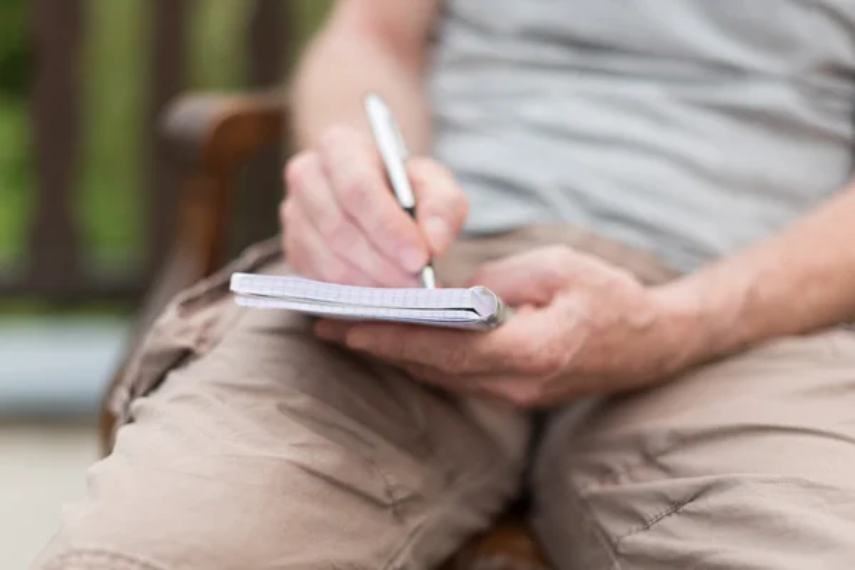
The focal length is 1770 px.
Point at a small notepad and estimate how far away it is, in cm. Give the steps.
Position in the image: (371, 302)
Endpoints: (231, 288), (505, 314)
Size in the image = sqrt((505 - 231)^2 + (314 - 288)^2) = 275 px
Real size: about 13.7 cm
Depth = focal length * real size / size in the image = 1770 * 13.7 / 275 = 88.2 cm
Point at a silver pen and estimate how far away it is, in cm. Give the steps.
Position in the image: (395, 163)
Endpoints: (374, 93), (432, 288)
Size in the image = sqrt((432 - 374)^2 + (288 - 93)^2) = 203 px
Real size: about 11.7 cm
Depth = focal length * real size / size in the image = 1770 * 11.7 / 203 = 102.0 cm
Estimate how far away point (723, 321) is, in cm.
102.2
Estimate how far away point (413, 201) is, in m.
0.989
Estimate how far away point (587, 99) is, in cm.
116.1
